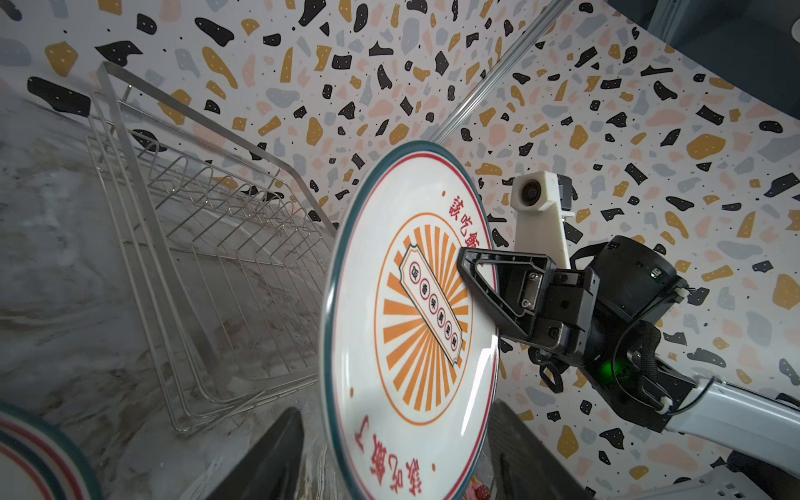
After a quarter turn to the right, which edge would the dish rack at [246, 330] be closer to, the bottom or top?
top
Suppose a half-photo thumbnail must include the part of the dish rack at [246, 330]. Which half, left or right, should it show?
left
